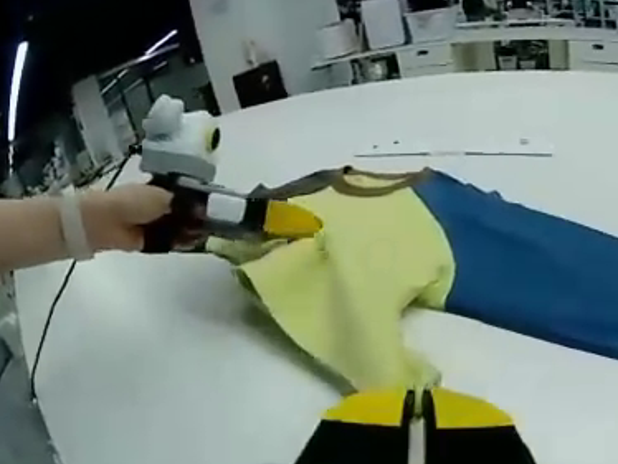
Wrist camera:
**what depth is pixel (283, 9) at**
2.445 metres

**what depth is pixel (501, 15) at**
3.996 metres

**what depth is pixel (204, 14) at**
2.665 metres

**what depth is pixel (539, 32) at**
1.760 metres

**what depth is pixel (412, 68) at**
2.046 metres

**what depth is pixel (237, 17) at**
2.506 metres

